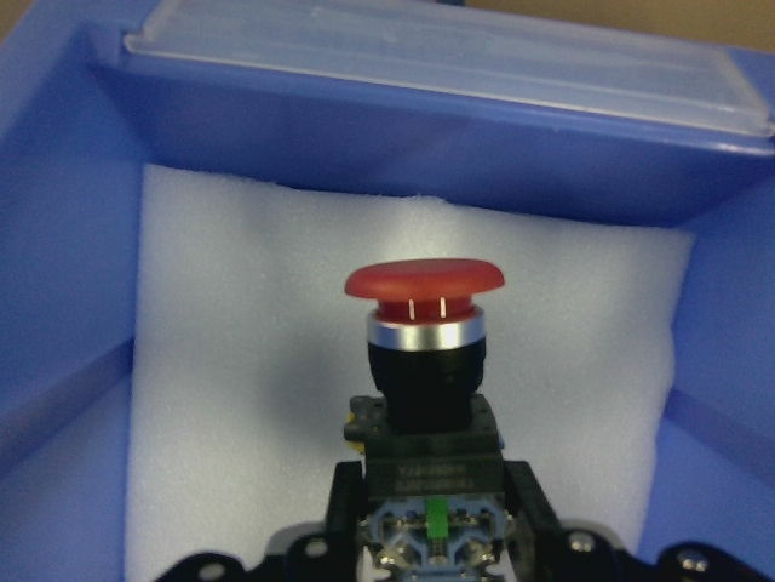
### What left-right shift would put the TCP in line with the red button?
Left 0.5 cm

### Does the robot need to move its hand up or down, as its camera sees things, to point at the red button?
Up

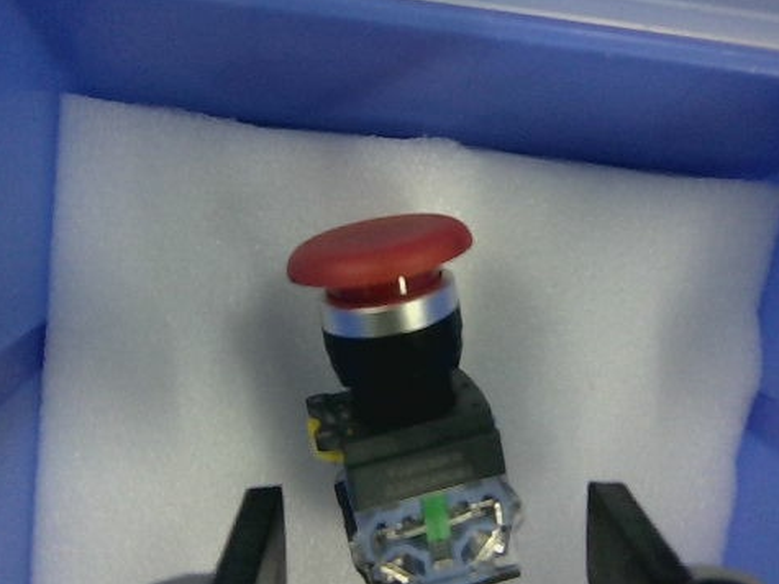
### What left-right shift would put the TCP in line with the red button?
Left 1.3 cm

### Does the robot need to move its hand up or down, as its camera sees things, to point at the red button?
Up

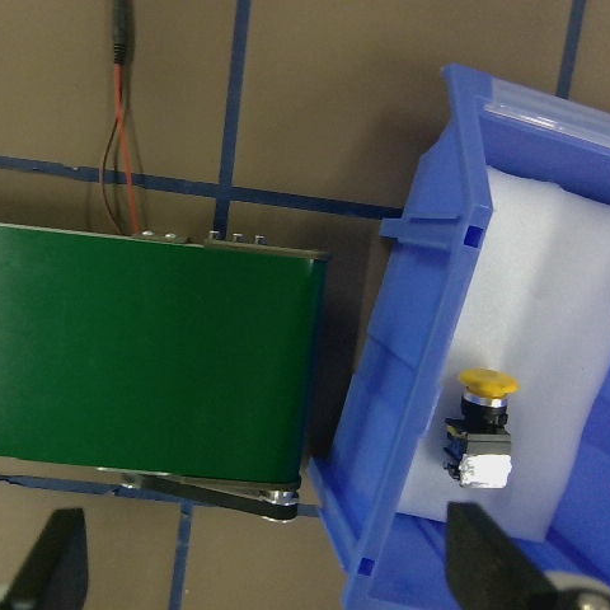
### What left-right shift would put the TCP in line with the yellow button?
Right 17.0 cm

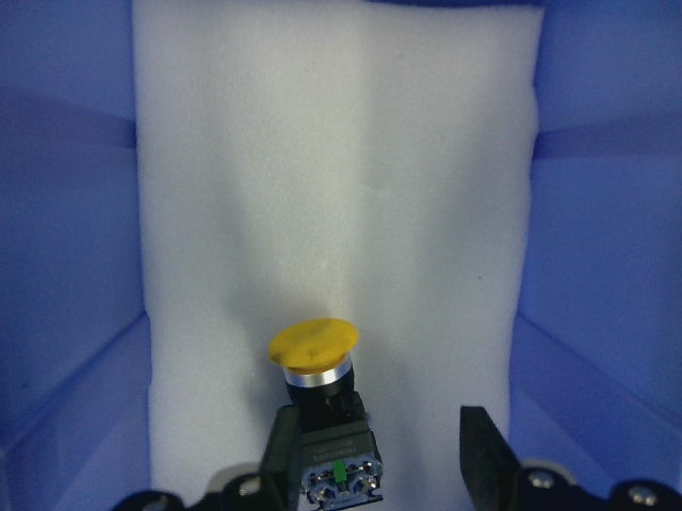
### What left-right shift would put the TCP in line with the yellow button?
Left 2.5 cm

